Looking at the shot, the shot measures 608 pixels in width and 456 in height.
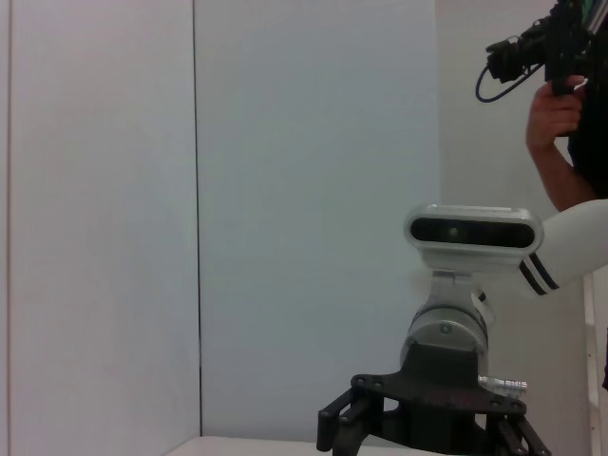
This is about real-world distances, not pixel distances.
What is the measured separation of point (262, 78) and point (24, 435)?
59.2 cm

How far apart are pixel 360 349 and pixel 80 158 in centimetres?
46.6

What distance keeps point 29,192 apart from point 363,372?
0.511 metres

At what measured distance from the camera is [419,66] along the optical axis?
0.868 meters

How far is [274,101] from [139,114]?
21.9cm

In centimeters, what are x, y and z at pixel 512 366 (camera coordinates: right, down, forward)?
(54.0, 34.2, 146.7)

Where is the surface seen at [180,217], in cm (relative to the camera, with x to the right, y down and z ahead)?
(-17.4, -2.0, 85.8)

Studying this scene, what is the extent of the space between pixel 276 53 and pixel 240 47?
0.193 ft

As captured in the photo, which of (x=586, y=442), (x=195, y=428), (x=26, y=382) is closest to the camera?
(x=26, y=382)

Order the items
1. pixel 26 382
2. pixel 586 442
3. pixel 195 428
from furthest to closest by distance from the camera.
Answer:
pixel 586 442 → pixel 195 428 → pixel 26 382

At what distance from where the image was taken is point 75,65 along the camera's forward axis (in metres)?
0.663

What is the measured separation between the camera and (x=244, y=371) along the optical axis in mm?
876

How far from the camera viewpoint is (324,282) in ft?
2.840

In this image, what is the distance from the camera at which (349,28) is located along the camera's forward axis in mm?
886

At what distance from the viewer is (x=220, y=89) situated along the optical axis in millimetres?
914

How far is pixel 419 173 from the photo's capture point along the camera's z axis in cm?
85.8

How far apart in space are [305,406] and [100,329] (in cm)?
33.5

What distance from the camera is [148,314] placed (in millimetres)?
765

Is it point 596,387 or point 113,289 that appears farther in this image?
point 596,387

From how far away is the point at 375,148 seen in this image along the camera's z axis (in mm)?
868

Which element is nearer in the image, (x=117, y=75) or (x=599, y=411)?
(x=117, y=75)

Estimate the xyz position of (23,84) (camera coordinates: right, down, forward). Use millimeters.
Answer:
(-276, -148, 589)

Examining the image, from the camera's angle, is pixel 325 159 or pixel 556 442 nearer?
pixel 325 159
